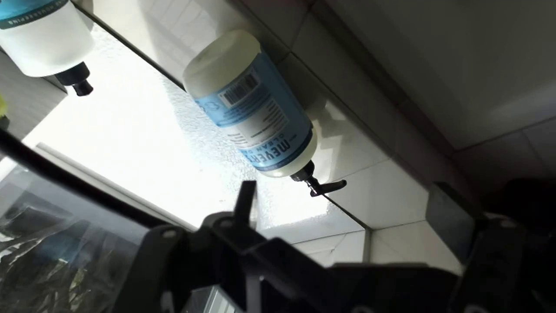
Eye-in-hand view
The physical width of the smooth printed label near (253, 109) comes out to 6.2 cm.
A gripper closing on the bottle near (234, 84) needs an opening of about 6.2 cm.
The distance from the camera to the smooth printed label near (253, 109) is 23.4 cm.
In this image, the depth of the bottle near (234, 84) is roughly 22.0 cm.
